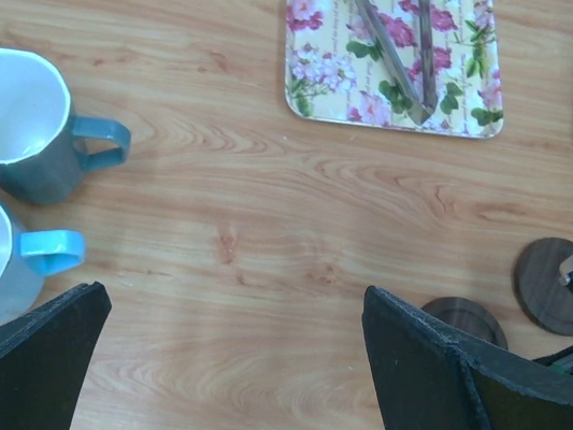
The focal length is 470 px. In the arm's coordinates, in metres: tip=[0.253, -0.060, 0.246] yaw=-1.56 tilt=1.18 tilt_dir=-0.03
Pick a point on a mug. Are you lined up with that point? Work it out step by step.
Mug: pixel (8, 123)
Spot straight below the gripper: (201, 346)
Offset right in the image ≈ -0.149 m
Offset up in the image ≈ 0.155 m
Image right, in the arm's axes = (cos(yaw), sin(yaw)) = (cos(-1.56), sin(-1.56)) = (0.011, -1.000)
Image up, in the arm's axes = (-sin(yaw), cos(yaw)) = (1.000, 0.011)
Move = offset right × image right + offset up × image up = -0.149 × (0.011, -1.000) + 0.155 × (1.000, 0.011) = (0.153, 0.151) m
Goal = tip + move = (0.253, -0.060) + (0.153, 0.151) = (0.406, 0.091) m
Length of the move = √(0.153² + 0.151²) = 0.215 m
Lined up (within 0.02 m)? 0.215 ≥ 0.02, so no
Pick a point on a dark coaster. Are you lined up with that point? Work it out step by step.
Dark coaster: pixel (460, 312)
Spot straight below the gripper: (201, 346)
Offset right in the image ≈ 0.222 m
Offset up in the image ≈ 0.031 m
Image right, in the arm's axes = (cos(yaw), sin(yaw)) = (cos(-1.56), sin(-1.56)) = (0.011, -1.000)
Image up, in the arm's axes = (-sin(yaw), cos(yaw)) = (1.000, 0.011)
Move = offset right × image right + offset up × image up = 0.222 × (0.011, -1.000) + 0.031 × (1.000, 0.011) = (0.033, -0.222) m
Goal = tip + move = (0.253, -0.060) + (0.033, -0.222) = (0.286, -0.282) m
Length of the move = √(0.033² + (-0.222)²) = 0.224 m
Lined up (within 0.02 m)? 0.224 ≥ 0.02, so no
